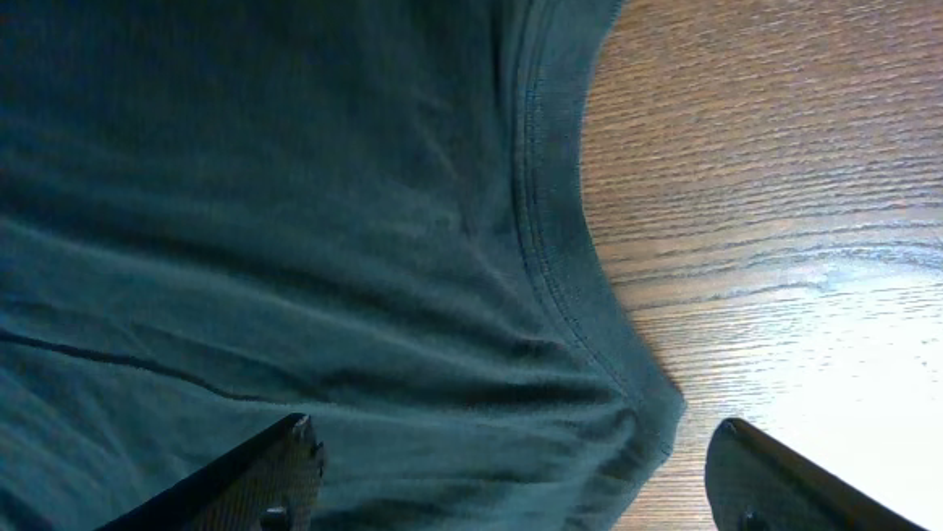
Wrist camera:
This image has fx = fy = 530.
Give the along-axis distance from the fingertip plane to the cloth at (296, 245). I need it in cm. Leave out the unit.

11.7

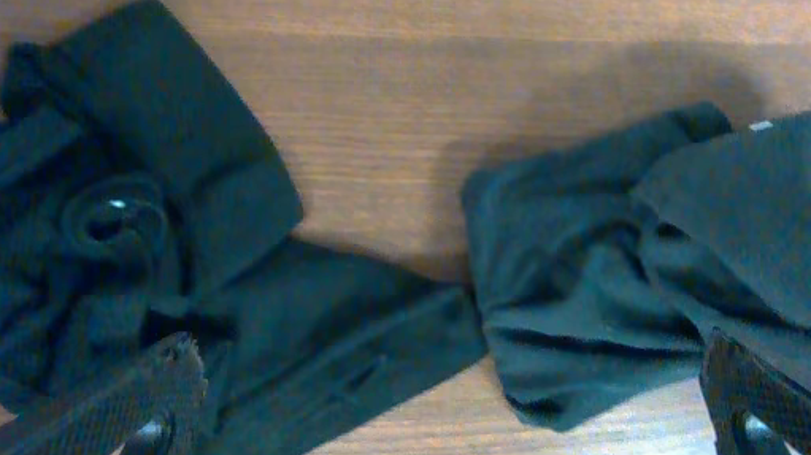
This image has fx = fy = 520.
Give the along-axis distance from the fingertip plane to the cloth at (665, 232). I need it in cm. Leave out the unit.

18.0

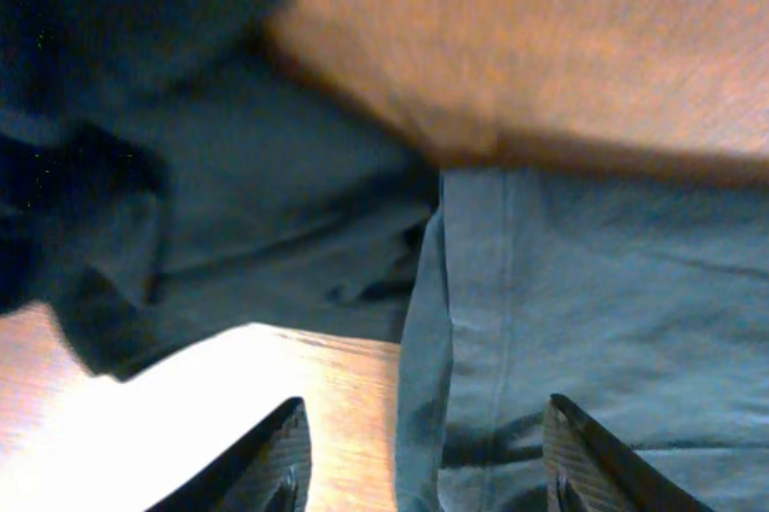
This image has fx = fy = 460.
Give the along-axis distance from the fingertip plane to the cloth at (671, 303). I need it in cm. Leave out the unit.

9.0

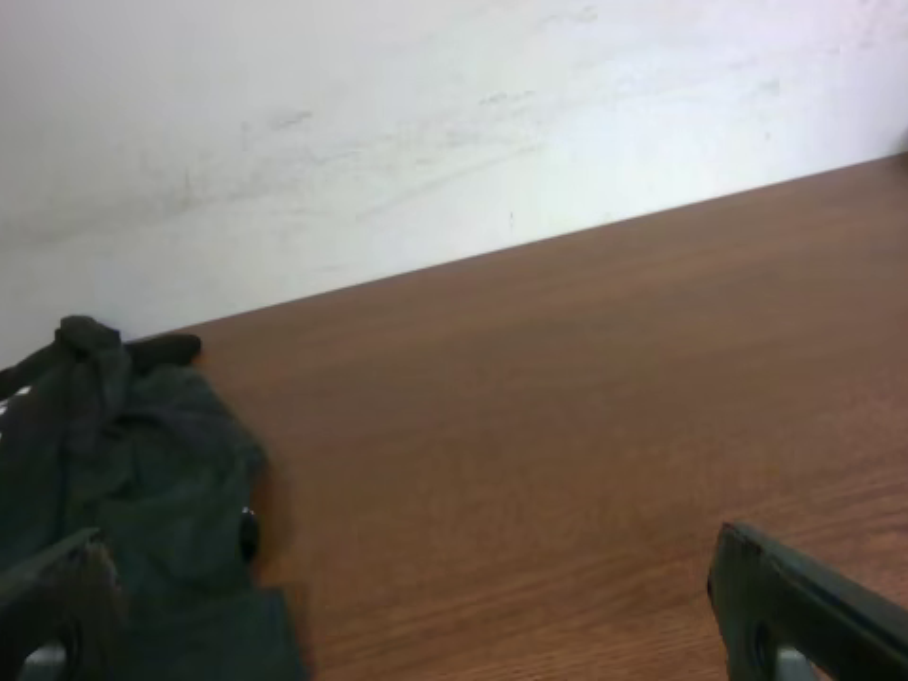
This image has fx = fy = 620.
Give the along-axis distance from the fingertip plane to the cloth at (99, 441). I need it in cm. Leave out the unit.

28.3

